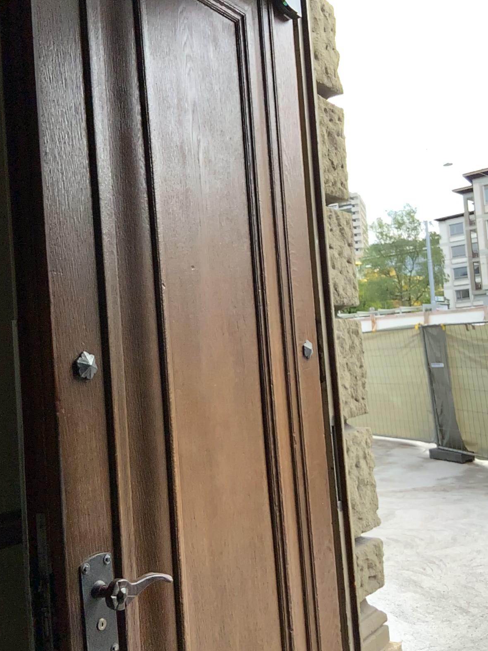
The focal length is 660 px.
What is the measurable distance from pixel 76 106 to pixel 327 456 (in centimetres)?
138

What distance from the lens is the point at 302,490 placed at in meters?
2.09

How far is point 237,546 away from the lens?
1.80 m

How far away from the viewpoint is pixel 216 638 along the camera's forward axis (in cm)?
168

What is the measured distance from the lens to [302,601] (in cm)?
203

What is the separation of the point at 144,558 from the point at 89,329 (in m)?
0.54

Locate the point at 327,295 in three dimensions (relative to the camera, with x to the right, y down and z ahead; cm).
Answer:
(33, -12, 263)

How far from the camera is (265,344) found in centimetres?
199

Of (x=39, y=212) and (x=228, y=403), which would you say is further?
(x=228, y=403)

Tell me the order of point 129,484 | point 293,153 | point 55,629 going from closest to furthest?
point 55,629 → point 129,484 → point 293,153

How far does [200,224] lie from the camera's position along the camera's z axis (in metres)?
1.80

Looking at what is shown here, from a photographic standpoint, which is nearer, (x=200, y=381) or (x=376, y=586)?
(x=200, y=381)

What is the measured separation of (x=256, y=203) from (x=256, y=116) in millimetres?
282

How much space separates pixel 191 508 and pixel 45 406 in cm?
50

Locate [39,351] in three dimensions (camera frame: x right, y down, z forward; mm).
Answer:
(-420, 53, 1353)

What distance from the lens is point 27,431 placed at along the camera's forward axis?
1356mm

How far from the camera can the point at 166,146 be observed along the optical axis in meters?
1.70

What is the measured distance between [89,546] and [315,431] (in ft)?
3.21

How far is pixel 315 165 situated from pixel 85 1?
3.67 feet

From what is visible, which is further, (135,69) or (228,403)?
(228,403)

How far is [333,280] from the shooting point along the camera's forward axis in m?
3.06

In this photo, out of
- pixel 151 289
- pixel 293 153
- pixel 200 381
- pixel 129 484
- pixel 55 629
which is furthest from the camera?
pixel 293 153

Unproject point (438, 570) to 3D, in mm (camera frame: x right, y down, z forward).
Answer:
(1289, 1624, 4429)
